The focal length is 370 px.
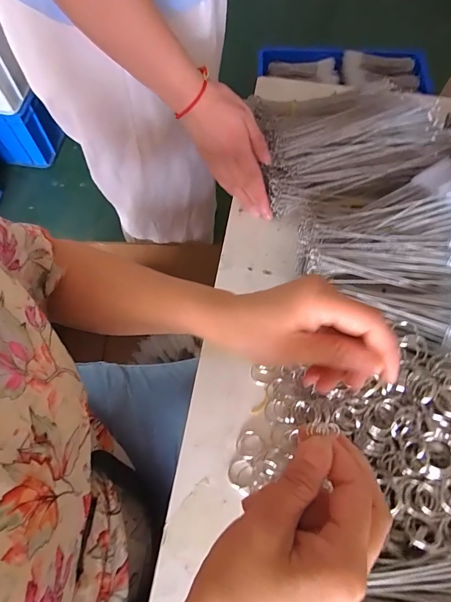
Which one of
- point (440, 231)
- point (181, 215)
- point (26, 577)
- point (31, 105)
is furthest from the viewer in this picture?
point (31, 105)

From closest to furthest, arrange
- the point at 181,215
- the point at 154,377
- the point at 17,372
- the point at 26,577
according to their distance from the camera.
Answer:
the point at 26,577, the point at 17,372, the point at 154,377, the point at 181,215

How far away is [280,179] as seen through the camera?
451mm

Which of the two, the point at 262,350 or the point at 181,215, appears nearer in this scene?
the point at 262,350

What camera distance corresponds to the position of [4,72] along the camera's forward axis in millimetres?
1132

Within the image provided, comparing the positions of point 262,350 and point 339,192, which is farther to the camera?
point 339,192

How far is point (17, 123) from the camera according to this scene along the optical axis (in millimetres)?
1271

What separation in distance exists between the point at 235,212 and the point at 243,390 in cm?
22.8

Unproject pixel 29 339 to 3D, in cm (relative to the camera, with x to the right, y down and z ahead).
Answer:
(-13.5, 2.7, 25.4)

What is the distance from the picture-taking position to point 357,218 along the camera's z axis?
0.412 metres

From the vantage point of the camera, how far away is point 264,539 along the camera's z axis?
16.8 cm

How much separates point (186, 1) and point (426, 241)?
35.9 cm

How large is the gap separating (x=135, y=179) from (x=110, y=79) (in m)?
0.199

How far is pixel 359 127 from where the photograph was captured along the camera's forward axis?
0.473 meters

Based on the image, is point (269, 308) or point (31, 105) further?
point (31, 105)

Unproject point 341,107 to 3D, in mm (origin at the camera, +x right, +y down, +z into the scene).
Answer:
(158, -264, 503)

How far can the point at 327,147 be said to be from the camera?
1.515ft

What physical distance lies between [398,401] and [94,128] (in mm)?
483

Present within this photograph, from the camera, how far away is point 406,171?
442 millimetres

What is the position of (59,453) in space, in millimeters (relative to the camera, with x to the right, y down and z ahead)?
(-106, 98, 236)

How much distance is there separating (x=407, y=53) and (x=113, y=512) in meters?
1.656

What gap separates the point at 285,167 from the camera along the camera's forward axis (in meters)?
0.454

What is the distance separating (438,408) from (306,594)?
21.2cm
